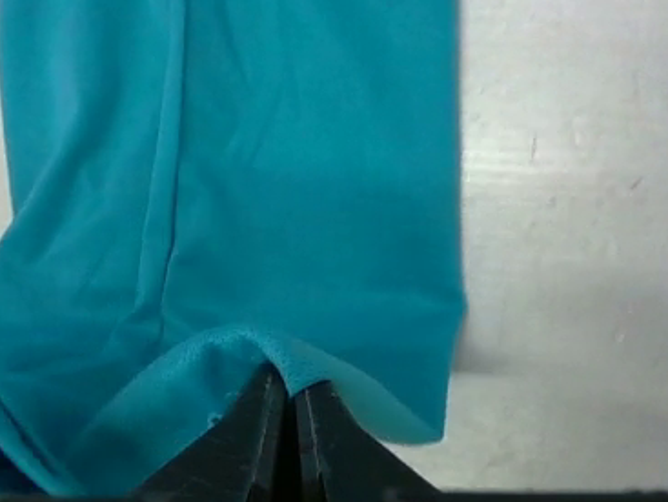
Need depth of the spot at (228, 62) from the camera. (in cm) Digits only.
28.7
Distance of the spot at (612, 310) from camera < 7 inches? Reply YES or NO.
NO.
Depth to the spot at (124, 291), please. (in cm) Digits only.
30.0
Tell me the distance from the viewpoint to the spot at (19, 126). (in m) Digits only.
0.321
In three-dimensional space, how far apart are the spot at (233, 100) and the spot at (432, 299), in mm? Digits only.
111
